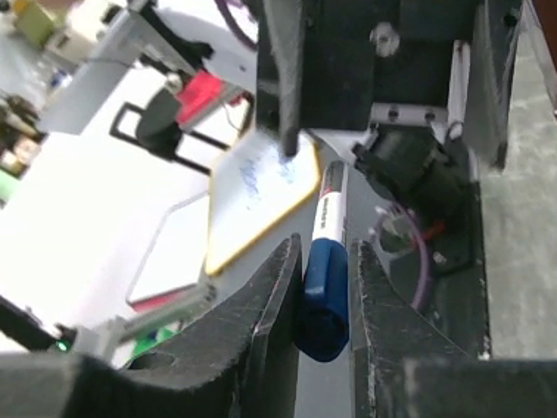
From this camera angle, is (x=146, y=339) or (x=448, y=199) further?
(x=146, y=339)

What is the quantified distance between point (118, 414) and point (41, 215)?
2.587m

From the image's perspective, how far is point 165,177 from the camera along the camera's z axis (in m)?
2.592

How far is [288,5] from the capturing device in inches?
10.34

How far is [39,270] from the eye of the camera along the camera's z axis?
235.2cm

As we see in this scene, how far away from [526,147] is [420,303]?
216 millimetres

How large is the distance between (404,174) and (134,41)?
0.587m

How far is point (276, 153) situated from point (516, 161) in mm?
560

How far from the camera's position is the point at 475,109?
0.261 metres

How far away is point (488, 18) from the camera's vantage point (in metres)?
0.254

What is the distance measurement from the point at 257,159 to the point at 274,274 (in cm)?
106.7

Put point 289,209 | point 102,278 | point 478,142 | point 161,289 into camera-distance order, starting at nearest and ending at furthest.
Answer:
1. point 478,142
2. point 289,209
3. point 161,289
4. point 102,278

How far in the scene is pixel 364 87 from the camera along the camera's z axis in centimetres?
29.9

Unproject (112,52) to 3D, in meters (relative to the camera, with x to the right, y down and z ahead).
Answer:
(-0.269, -0.257, 0.970)

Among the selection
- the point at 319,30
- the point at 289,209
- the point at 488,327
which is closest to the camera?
the point at 319,30

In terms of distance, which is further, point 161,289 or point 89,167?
point 89,167

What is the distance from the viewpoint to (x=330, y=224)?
0.166 m

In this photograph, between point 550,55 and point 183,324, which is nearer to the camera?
point 550,55

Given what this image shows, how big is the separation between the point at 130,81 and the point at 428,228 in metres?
2.031

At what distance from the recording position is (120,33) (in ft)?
3.080

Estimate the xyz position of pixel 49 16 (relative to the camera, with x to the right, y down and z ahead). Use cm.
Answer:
(-113.6, -96.1, 297.9)

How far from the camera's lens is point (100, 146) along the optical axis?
2.636 m

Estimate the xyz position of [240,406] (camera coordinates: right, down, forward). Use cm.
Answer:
(-0.4, 2.2, 6.6)
